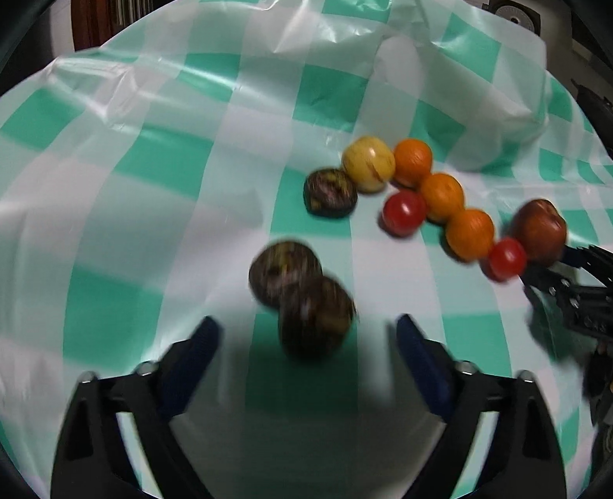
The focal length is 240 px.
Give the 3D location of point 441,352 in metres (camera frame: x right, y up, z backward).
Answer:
(0.052, -0.039, -0.075)

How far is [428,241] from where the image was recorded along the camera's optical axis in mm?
165

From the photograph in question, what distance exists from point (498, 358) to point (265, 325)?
0.503 feet

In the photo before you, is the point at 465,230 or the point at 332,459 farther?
the point at 465,230

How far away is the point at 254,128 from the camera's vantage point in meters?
0.164

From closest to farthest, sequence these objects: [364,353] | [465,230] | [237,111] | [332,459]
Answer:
[332,459] → [364,353] → [465,230] → [237,111]

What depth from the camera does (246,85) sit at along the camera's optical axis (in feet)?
0.537

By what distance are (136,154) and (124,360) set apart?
0.119m

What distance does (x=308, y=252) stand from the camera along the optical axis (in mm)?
128

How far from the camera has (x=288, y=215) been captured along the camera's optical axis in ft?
0.557

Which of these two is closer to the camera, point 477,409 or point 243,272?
point 477,409

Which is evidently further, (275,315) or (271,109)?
(271,109)

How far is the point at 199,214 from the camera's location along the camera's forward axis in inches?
5.01

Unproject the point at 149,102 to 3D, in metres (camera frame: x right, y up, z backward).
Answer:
(-0.109, 0.103, -0.117)

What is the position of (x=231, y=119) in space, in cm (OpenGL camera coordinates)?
(-5.6, 9.7, -15.5)

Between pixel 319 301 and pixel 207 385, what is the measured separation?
0.074 m

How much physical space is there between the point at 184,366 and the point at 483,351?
0.165 metres

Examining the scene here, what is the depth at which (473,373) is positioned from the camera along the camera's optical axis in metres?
0.060

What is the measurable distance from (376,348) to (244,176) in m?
0.137

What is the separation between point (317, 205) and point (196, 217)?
81 mm

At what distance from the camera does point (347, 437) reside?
89 millimetres

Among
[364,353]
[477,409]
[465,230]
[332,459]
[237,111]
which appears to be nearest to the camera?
[477,409]

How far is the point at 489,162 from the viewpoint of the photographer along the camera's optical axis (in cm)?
19.9
